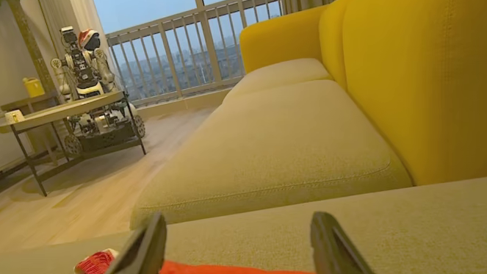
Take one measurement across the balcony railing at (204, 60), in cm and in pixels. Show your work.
True span: about 72.3 cm
Edges: (190, 10), (213, 90)
Apparent span = sqrt((213 - 190)^2 + (90 - 10)^2) = 83 px
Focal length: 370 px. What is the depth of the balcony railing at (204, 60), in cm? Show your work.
Depth = focal length * true span / apparent span = 370 * 72.3 / 83 = 322.3 cm
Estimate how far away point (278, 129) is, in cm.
92.5
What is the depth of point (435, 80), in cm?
50.0
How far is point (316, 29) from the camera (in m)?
2.262
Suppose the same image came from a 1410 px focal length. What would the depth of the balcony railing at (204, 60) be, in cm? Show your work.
Depth = focal length * true span / apparent span = 1410 * 72.3 / 83 = 1228.2 cm
